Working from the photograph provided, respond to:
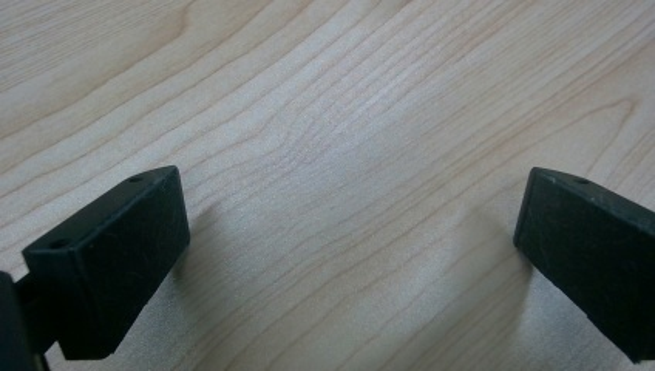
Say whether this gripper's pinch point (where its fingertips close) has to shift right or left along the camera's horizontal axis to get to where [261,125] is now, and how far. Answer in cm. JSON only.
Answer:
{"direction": "left", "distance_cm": 3.1}

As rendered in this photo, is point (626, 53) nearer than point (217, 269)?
No

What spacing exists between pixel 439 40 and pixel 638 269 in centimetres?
9.6

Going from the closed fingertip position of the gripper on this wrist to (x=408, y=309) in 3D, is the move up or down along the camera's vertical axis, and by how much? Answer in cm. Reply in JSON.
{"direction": "down", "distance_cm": 3.2}

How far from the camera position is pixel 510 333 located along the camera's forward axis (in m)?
0.089

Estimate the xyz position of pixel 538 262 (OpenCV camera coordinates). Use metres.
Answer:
(0.051, 0.018, 0.080)

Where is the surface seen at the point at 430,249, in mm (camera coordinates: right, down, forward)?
(29, 18, 96)

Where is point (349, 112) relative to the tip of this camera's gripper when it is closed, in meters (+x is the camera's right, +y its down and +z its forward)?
(-0.002, -0.027, 0.000)

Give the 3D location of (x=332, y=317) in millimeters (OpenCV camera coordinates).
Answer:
(1, 35, 89)

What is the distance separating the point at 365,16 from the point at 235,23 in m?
0.049

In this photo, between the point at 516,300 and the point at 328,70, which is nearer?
the point at 516,300

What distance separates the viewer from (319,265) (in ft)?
0.309

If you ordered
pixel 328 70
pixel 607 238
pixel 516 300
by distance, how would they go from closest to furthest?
pixel 607 238 < pixel 516 300 < pixel 328 70

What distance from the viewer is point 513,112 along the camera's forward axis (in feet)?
0.372

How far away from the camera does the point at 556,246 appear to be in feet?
0.243

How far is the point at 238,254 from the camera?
0.311 ft

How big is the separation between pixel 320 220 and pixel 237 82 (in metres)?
0.057

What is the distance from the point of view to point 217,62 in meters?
0.118

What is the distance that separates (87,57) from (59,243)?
95 millimetres

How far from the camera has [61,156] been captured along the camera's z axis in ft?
0.342

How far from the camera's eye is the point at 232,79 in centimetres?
11.6

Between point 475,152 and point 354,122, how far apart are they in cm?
4.0

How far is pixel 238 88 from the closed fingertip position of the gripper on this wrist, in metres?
0.053

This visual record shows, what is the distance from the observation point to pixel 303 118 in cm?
11.1

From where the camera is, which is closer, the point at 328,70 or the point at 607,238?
the point at 607,238

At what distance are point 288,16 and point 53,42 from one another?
0.085 m

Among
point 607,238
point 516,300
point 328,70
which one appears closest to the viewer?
point 607,238
